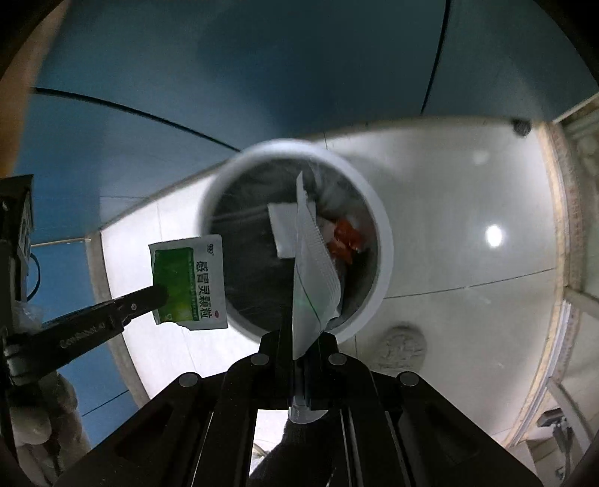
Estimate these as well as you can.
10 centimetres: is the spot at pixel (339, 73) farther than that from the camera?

yes

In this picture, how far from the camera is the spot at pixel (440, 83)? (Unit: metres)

0.190 metres

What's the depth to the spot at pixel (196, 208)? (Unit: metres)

0.513 metres

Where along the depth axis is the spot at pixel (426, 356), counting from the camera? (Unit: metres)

0.375 metres

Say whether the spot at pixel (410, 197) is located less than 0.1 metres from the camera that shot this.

no

